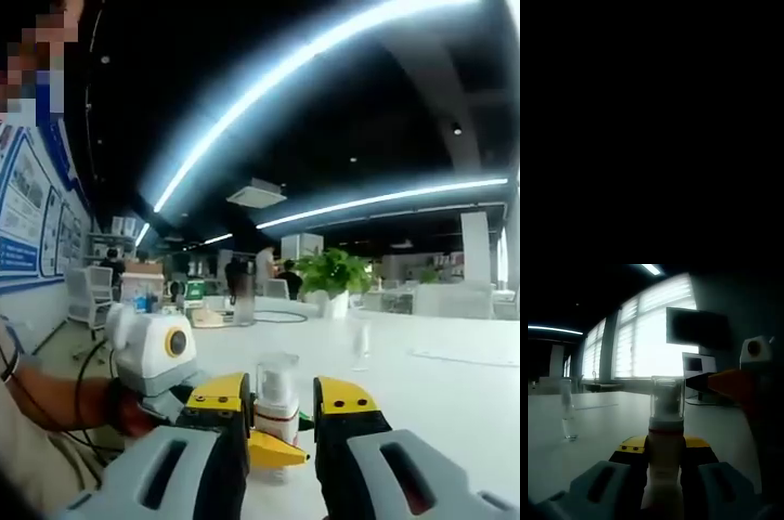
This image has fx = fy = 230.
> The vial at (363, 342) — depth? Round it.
approx. 29 centimeters
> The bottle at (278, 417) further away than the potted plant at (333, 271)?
no
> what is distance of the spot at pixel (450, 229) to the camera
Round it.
approx. 408 centimeters
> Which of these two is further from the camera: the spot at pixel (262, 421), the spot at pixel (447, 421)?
the spot at pixel (447, 421)
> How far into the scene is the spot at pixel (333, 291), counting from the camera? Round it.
approx. 92 centimeters
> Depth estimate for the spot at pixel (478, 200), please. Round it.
approx. 297 centimeters
